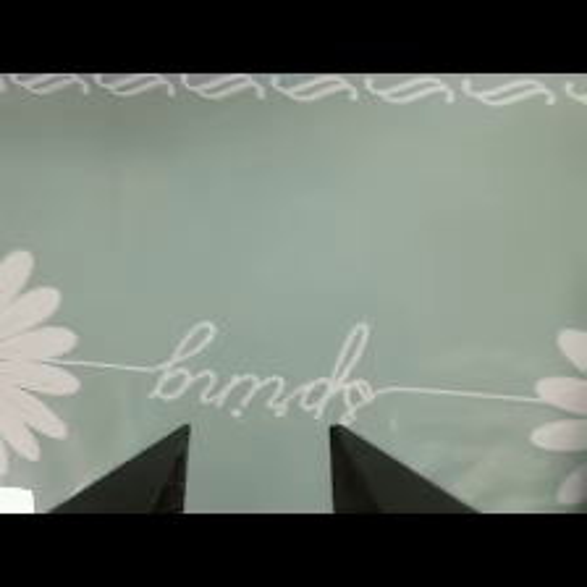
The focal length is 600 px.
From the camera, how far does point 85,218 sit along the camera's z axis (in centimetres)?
26.1

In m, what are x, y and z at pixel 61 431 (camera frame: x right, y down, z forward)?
(-0.092, 0.050, 0.286)

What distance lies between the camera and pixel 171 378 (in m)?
0.270

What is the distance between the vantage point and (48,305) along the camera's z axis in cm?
27.2

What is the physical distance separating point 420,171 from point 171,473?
149mm

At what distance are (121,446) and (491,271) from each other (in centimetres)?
18.0

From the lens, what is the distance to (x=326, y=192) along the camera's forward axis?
0.788ft

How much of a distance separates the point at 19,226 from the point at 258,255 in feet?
0.355

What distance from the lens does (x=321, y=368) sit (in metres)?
0.258

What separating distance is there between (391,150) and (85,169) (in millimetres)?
127

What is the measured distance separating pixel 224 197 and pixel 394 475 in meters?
0.141

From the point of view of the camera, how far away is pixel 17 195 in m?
0.264

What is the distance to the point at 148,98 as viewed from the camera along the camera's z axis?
0.245 m

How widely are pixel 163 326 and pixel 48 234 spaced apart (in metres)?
0.065

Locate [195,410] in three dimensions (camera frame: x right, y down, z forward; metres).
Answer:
(-0.027, 0.038, 0.272)

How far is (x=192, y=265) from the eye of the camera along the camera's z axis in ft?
0.841

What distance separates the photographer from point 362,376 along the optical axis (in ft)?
0.839

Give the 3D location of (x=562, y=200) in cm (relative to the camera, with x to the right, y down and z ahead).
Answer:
(11.5, -4.7, 22.6)
